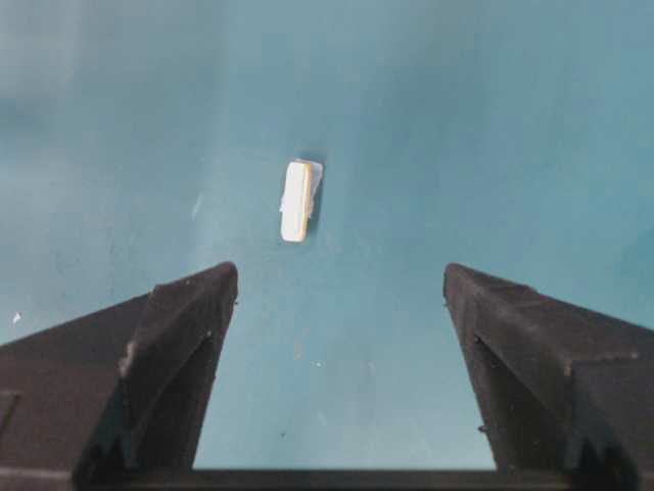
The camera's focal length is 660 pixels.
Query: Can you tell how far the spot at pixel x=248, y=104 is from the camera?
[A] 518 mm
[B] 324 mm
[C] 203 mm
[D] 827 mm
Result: [C] 203 mm
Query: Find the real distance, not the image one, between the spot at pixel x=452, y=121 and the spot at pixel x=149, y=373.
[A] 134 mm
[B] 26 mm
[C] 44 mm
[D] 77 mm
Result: [A] 134 mm
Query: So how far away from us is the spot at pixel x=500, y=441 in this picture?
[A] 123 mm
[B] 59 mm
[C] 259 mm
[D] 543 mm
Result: [A] 123 mm
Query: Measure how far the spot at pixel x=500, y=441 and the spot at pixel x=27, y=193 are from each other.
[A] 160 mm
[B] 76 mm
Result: [A] 160 mm
